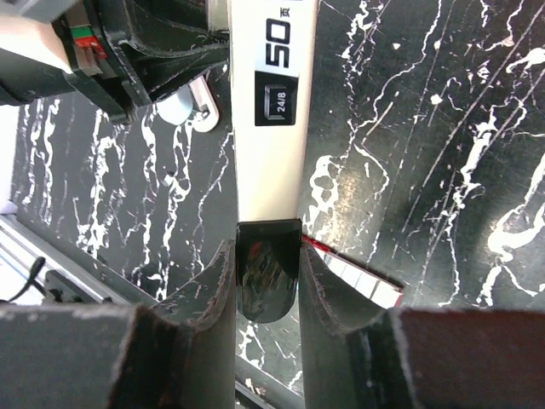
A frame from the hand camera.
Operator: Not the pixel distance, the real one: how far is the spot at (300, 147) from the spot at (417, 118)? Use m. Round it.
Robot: 0.15 m
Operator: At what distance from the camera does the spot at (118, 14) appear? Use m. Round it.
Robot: 0.13 m
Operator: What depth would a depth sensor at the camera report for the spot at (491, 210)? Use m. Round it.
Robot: 0.21 m
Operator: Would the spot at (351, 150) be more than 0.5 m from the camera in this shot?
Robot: no
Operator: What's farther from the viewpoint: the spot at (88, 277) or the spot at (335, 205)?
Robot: the spot at (88, 277)
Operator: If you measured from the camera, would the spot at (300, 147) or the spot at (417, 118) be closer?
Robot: the spot at (300, 147)
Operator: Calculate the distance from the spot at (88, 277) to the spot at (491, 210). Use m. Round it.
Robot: 0.46 m
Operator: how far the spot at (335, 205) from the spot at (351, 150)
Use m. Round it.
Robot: 0.04 m
